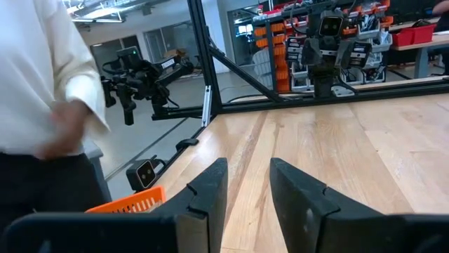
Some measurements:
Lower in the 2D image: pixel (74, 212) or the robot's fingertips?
Pixel (74, 212) is lower in the 2D image.

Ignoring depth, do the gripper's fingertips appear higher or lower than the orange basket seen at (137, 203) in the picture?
In the picture, the gripper's fingertips appear higher than the orange basket seen at (137, 203).

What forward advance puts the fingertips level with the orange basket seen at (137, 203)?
Something like 17.3 centimeters.

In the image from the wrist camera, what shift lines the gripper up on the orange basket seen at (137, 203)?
It needs 13.9 centimeters left and 16.0 centimeters down.

